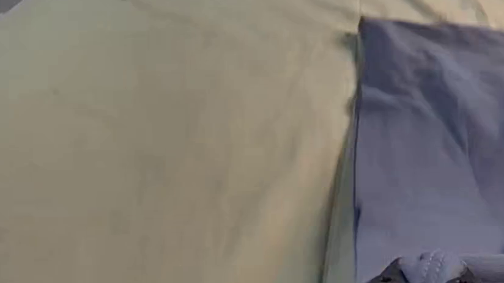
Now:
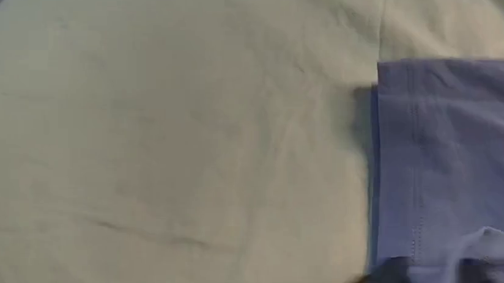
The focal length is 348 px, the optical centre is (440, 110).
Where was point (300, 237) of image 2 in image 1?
[328, 72]
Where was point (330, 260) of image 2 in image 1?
[342, 78]
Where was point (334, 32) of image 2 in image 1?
[337, 16]
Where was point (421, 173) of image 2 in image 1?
[381, 54]
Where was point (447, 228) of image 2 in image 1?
[392, 69]
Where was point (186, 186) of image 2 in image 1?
[267, 59]
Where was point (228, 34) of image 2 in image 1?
[277, 13]
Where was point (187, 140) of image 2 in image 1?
[264, 46]
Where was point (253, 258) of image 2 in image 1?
[305, 78]
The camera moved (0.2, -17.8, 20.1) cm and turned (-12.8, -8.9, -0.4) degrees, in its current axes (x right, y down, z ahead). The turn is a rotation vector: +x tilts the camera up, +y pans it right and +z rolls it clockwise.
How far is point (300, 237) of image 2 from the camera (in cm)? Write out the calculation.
Match in image 1: (328, 72)
Lens distortion: too large to triangulate
Depth ≈ 14.6 cm
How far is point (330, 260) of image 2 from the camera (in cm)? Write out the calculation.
Match in image 1: (342, 78)
Lens distortion: too large to triangulate
Depth ≈ 14.1 cm
